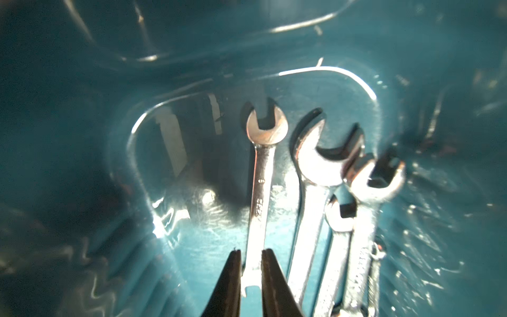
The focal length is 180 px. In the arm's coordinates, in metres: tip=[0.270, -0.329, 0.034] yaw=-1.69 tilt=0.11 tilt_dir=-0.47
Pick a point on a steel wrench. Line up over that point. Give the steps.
Steel wrench: at (370, 197)
Spot straight below the gripper: (251, 235)
Gap right in the picture: about 0.062 m
Gap up in the picture: about 0.030 m
Picture right, in the arm's axes = (cos(yaw), sin(yaw)) = (cos(-1.69), sin(-1.69)) = (-0.119, -0.993)
Picture up, in the arm's axes = (-sin(yaw), cos(yaw)) = (0.993, -0.119)
Move = gap right * picture right + gap up * picture up = 0.062 * (-0.119, -0.993) + 0.030 * (0.993, -0.119) = (0.022, -0.065) m
New position = tip + move = (0.270, -0.329) + (0.022, -0.065) = (0.292, -0.394) m
Length of the move = sqrt(0.022^2 + (-0.065)^2) = 0.069 m
Already lined up (within 0.02 m)? 0.069 >= 0.02, so no
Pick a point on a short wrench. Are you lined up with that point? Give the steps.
Short wrench: at (379, 249)
Spot straight below the gripper: (251, 235)
Gap right in the picture: about 0.081 m
Gap up in the picture: about -0.010 m
Picture right, in the arm's axes = (cos(yaw), sin(yaw)) = (cos(-1.69), sin(-1.69)) = (-0.119, -0.993)
Picture up, in the arm's axes = (-sin(yaw), cos(yaw)) = (0.993, -0.119)
Move = gap right * picture right + gap up * picture up = 0.081 * (-0.119, -0.993) + (-0.010) * (0.993, -0.119) = (-0.020, -0.079) m
New position = tip + move = (0.270, -0.329) + (-0.020, -0.079) = (0.250, -0.408) m
Length of the move = sqrt((-0.020)^2 + (-0.079)^2) = 0.081 m
Lined up (within 0.02 m)? 0.081 >= 0.02, so no
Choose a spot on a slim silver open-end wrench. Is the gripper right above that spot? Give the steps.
Slim silver open-end wrench: at (264, 139)
Spot straight below the gripper: (251, 235)
Gap right in the picture: about 0.006 m
Gap up in the picture: about 0.057 m
Picture right, in the arm's axes = (cos(yaw), sin(yaw)) = (cos(-1.69), sin(-1.69)) = (-0.119, -0.993)
Picture up, in the arm's axes = (-sin(yaw), cos(yaw)) = (0.993, -0.119)
Move = gap right * picture right + gap up * picture up = 0.006 * (-0.119, -0.993) + 0.057 * (0.993, -0.119) = (0.056, -0.013) m
New position = tip + move = (0.270, -0.329) + (0.056, -0.013) = (0.326, -0.342) m
Length of the move = sqrt(0.056^2 + (-0.013)^2) = 0.057 m
Lined up (within 0.02 m)? 0.057 >= 0.02, so no
